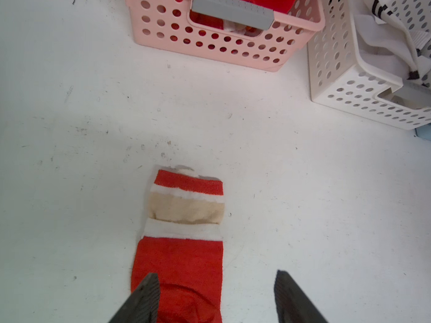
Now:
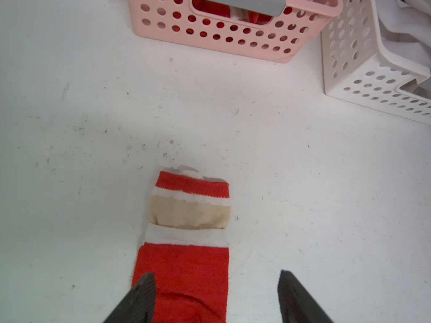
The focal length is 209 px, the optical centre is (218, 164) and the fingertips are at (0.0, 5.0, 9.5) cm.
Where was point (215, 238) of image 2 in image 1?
[210, 232]
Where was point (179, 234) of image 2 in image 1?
[176, 228]
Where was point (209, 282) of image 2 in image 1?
[204, 273]
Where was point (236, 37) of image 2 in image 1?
[229, 47]
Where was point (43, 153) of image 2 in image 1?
[47, 152]
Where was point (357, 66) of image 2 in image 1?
[339, 75]
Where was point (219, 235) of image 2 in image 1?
[213, 230]
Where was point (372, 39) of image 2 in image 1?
[351, 51]
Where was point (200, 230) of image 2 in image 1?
[196, 225]
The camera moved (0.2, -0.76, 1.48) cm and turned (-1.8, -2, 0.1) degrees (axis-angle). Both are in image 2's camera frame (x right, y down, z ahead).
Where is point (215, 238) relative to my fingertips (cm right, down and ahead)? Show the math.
Same point in image 1: (210, 232)
Lens distortion: small
With the camera's turn undone = (210, 232) rotated by (1.8, 2, -0.1) degrees = (217, 225)
Disparity in y = 225 − 238 = -13 px
Pixels from centre = 225 − 164 = 61 px
Depth = (focal length × move down − pixels from centre × move ahead) / disparity = (209 × (-0.76) − 61 × 1.48) / (-13) = (-158.84 − 90.28) / (-13) = -249.12 / (-13) = 19.2 cm
Right of the camera ≈ -0.3 cm
Down from the camera ≈ 6.3 cm
From the fingertips = (right, down, depth) − fingertips = (-0.3, 6.3, 19.2) − (0.0, 5.0, 9.5) = (-0.3, 1.3, 9.7) cm
Between the fingers? no
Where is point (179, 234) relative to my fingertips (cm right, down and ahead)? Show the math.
Same point in image 1: (176, 228)
Lens distortion: small
With the camera's turn undone = (176, 228) rotated by (1.8, 2, -0.1) degrees = (184, 221)
Disparity in y = 221 − 234 = -13 px
Pixels from centre = 221 − 164 = 57 px
Depth = (focal length × move down − pixels from centre × move ahead) / disparity = (209 × (-0.76) − 57 × 1.48) / (-13) = (-158.84 − 84.36) / (-13) = -243.2 / (-13) = 18.7 cm
Right of the camera ≈ -3.5 cm
Down from the camera ≈ 5.9 cm
From the fingertips = (right, down, depth) − fingertips = (-3.5, 5.9, 18.7) − (0.0, 5.0, 9.5) = (-3.5, 0.9, 9.2) cm
Between the fingers? no
